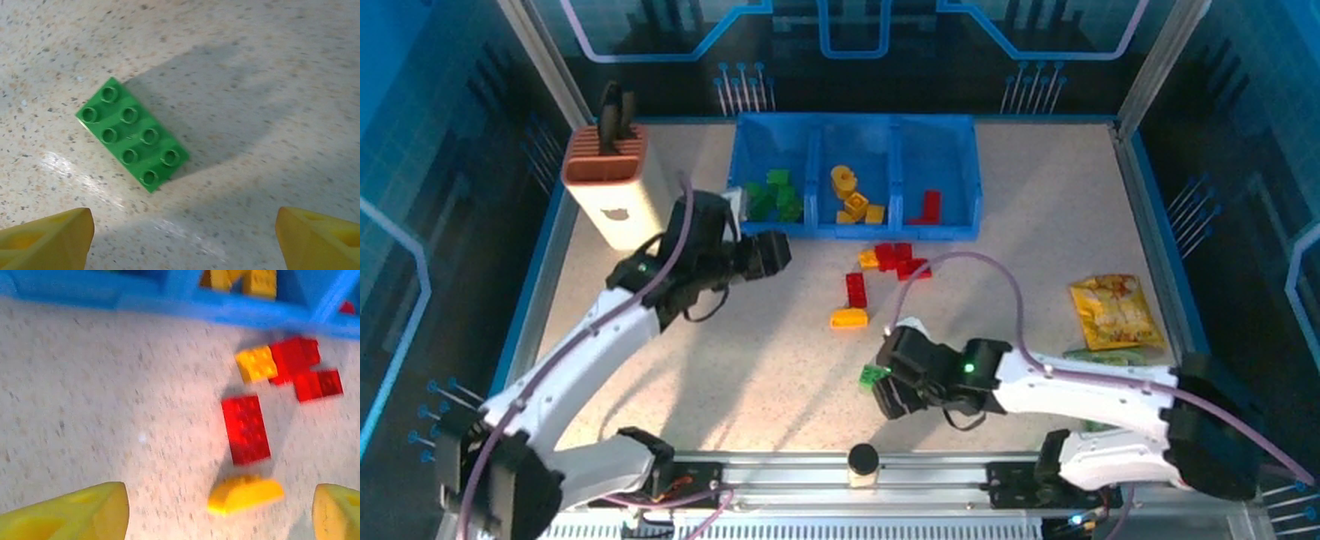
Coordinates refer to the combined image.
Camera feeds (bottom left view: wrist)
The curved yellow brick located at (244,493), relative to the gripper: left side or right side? The curved yellow brick located at (244,493)? right.
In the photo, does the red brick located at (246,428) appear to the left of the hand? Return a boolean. false
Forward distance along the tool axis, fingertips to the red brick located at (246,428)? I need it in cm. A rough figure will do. The red brick located at (246,428): 18 centimeters.
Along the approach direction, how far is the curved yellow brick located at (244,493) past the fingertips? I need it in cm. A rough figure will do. 13 centimeters along the approach axis.
